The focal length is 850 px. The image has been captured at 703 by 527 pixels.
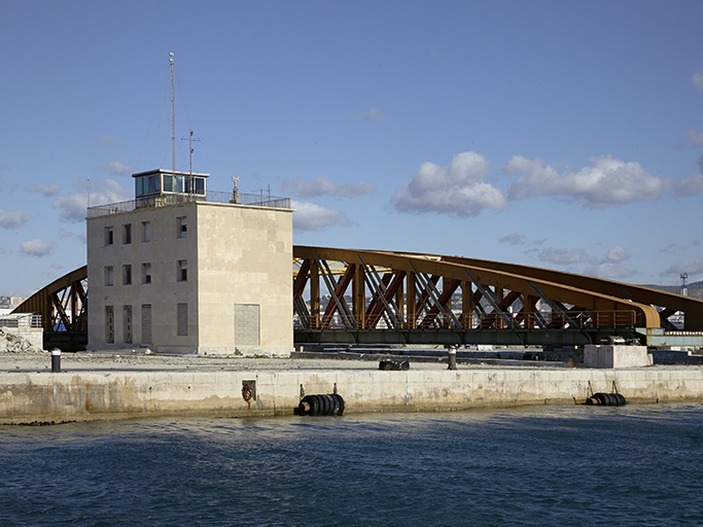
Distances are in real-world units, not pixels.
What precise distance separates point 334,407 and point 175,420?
19.1 feet

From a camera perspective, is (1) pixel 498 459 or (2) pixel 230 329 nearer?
(1) pixel 498 459

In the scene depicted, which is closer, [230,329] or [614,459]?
[614,459]

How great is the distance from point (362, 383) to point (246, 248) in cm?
2242

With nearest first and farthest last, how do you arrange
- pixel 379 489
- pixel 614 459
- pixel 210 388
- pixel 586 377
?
pixel 379 489 < pixel 614 459 < pixel 210 388 < pixel 586 377

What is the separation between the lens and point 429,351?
6136cm

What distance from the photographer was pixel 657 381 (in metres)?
36.4

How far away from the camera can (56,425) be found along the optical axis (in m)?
28.0

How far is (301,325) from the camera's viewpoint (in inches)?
2473

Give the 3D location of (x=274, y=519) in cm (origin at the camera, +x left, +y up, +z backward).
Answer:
(169, -560, -1862)

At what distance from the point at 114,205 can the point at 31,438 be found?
35351 mm

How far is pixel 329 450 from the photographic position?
25.3 metres

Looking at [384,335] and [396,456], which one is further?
[384,335]

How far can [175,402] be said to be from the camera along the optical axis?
29.6 m

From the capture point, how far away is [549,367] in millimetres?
39397

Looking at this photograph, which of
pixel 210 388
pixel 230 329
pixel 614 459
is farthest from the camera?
pixel 230 329

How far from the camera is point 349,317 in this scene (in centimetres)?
5938

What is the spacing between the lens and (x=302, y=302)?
63656 millimetres

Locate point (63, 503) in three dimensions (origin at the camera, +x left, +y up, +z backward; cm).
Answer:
(653, -545, -1930)

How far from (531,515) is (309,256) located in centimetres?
4304

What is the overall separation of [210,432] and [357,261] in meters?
31.6

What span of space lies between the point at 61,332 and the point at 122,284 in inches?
664

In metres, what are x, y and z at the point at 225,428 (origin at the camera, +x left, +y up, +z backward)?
(4.16, -5.48, -28.19)
